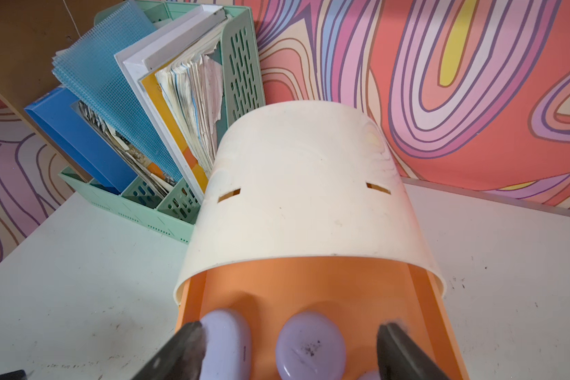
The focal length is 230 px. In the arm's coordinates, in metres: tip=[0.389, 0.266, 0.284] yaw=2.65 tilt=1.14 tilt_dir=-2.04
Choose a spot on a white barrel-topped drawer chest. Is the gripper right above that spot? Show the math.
White barrel-topped drawer chest: pixel (307, 199)
Spot straight below the gripper: (300, 362)
Gap right in the image ≈ 0.008 m
Gap up in the image ≈ 0.083 m
Image right, in the arm's axes = (cos(yaw), sin(yaw)) = (cos(2.65), sin(2.65)) = (-0.882, 0.472)
Image up, in the arm's axes = (-sin(yaw), cos(yaw)) = (-0.472, -0.882)
Move = gap right × image right + gap up × image up = 0.008 × (-0.882, 0.472) + 0.083 × (-0.472, -0.882) = (-0.046, -0.069) m
Target = tip + move = (0.389, 0.266) + (-0.046, -0.069) = (0.343, 0.197) m
Length of the move = √((-0.046)² + (-0.069)²) = 0.083 m
Lined up (within 0.02 m)? 0.083 ≥ 0.02, so no
